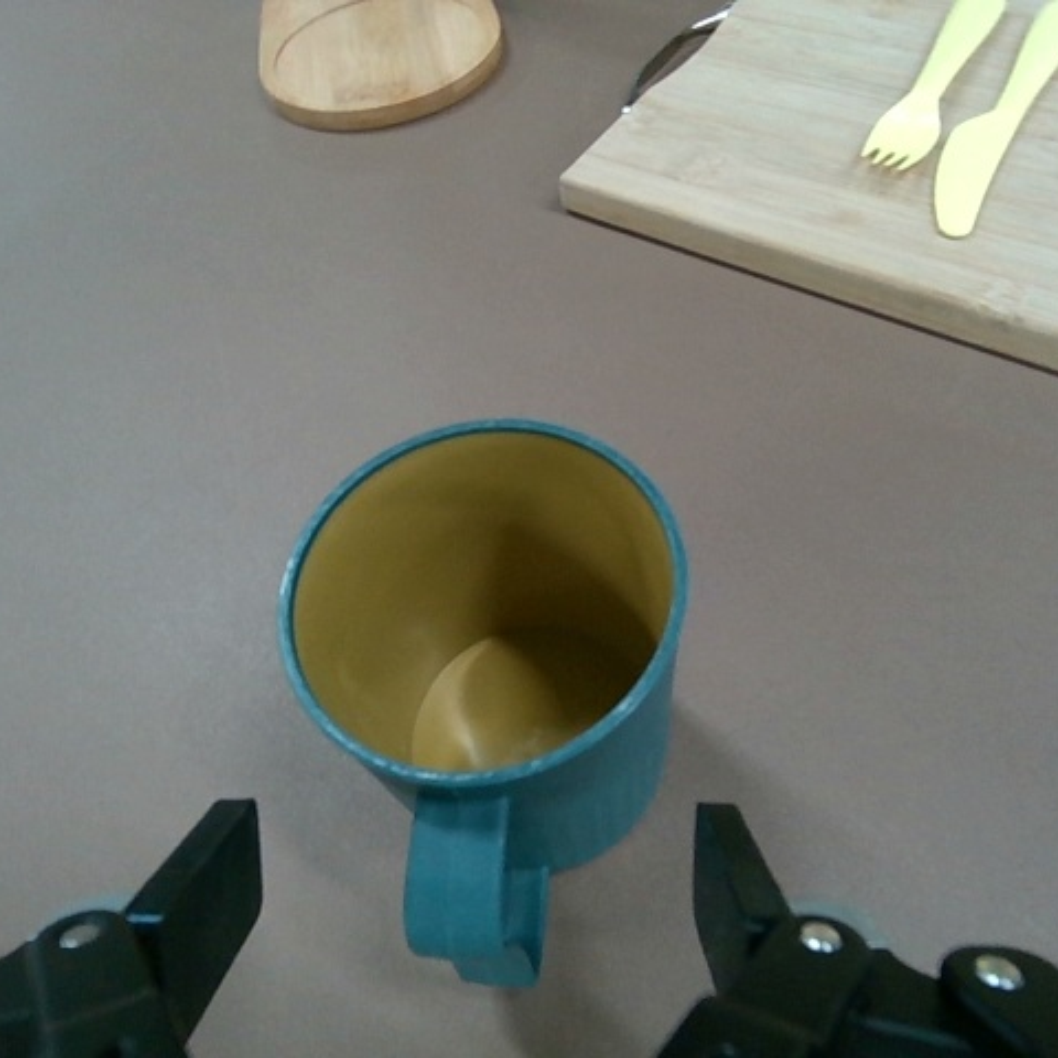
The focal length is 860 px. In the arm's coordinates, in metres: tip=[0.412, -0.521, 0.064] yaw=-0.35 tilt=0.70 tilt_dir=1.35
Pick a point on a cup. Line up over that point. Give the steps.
Cup: at (481, 629)
Going straight down, the gripper lands at: (475, 861)
Gap right in the picture ≈ -0.011 m
Gap up in the picture ≈ 0.086 m
Picture right, in the arm's axes = (cos(yaw), sin(yaw)) = (cos(-0.35), sin(-0.35)) = (0.939, -0.343)
Picture up, in the arm's axes = (-sin(yaw), cos(yaw)) = (0.343, 0.939)
Move = gap right × picture right + gap up × picture up = -0.011 × (0.939, -0.343) + 0.086 × (0.343, 0.939) = (0.019, 0.085) m
Goal = tip + move = (0.412, -0.521) + (0.019, 0.085) = (0.431, -0.436) m
Length of the move = √(0.019² + 0.085²) = 0.087 m
Lined up before moving (within 0.02 m)? 0.087 ≥ 0.02, so no
